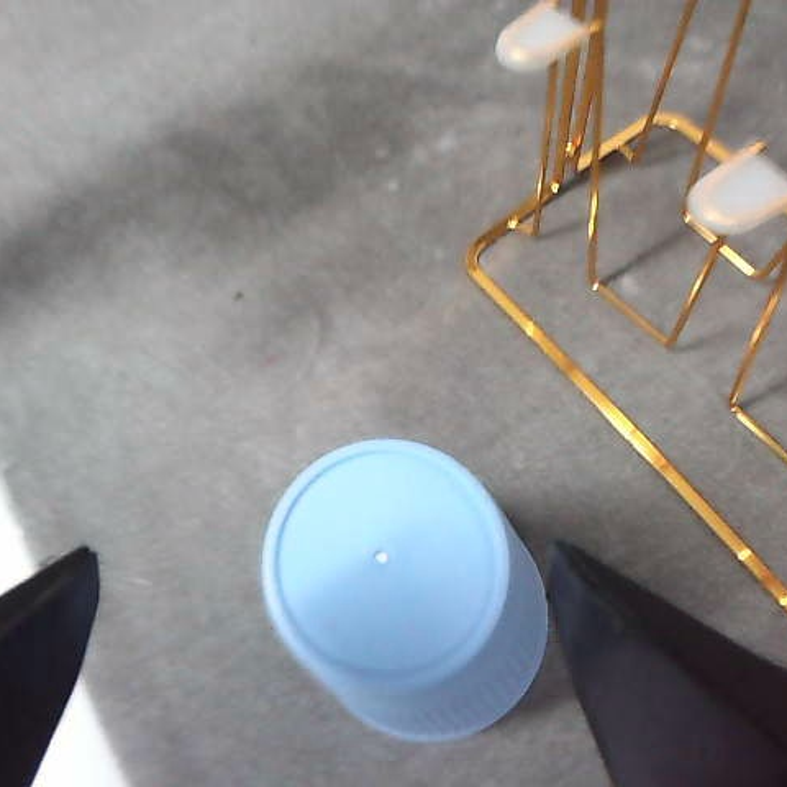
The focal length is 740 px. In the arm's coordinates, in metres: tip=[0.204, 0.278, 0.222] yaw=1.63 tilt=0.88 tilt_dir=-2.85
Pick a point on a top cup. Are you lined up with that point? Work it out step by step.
Top cup: at (384, 566)
Where the gripper would land, going straight down: (410, 647)
Error right in the picture ≈ -0.006 m
Error up in the picture ≈ 0.021 m
Picture right, in the arm's axes = (cos(yaw), sin(yaw)) = (cos(1.63), sin(1.63)) = (-0.059, 0.998)
Picture up, in the arm's axes = (-sin(yaw), cos(yaw)) = (-0.998, -0.059)
Move = error right * picture right + error up * picture up = -0.006 * (-0.059, 0.998) + 0.021 * (-0.998, -0.059) = (-0.021, -0.007) m
Target = tip + move = (0.204, 0.278) + (-0.021, -0.007) = (0.183, 0.271) m
Distance to move = sqrt((-0.021)^2 + (-0.007)^2) = 0.022 m
Lined up (within 0.02 m)? 0.022 >= 0.02, so no
